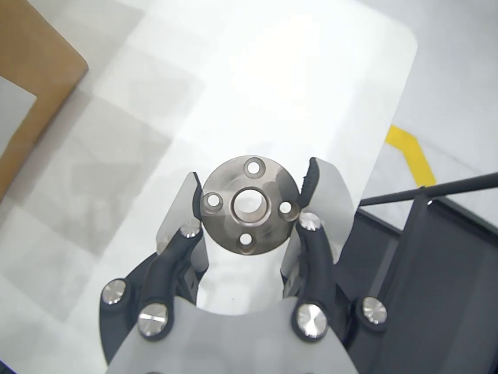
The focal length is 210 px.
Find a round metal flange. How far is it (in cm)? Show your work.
Location: (258, 227)
Edges: (250, 155), (250, 254)
Apparent size = 254 - 155 = 99 px
Real size ≈ 5.2 cm
Depth = focal length · real size / apparent size = 210 · 5.2 / 99 = 11.0 cm
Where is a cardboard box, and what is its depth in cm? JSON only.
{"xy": [23, 71], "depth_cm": 18.1}
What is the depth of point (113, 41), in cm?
25.3
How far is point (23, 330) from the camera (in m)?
0.206
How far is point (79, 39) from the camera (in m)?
0.254
